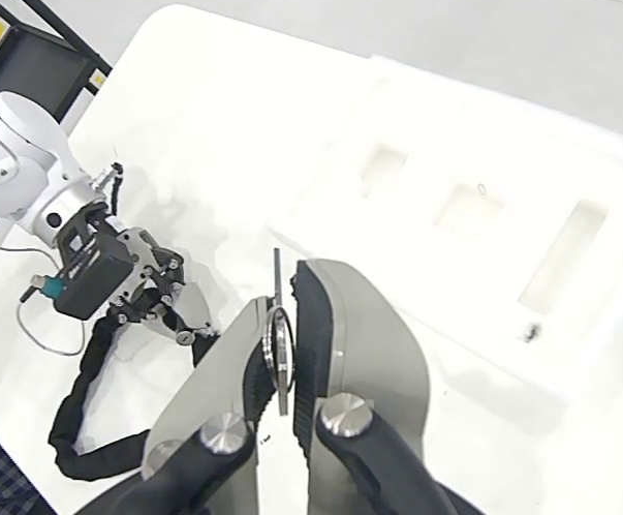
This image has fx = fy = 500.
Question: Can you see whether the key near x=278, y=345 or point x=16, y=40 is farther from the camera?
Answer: point x=16, y=40

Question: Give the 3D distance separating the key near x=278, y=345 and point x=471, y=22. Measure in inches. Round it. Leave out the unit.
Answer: 54

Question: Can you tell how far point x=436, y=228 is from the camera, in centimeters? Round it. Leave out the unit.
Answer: 44

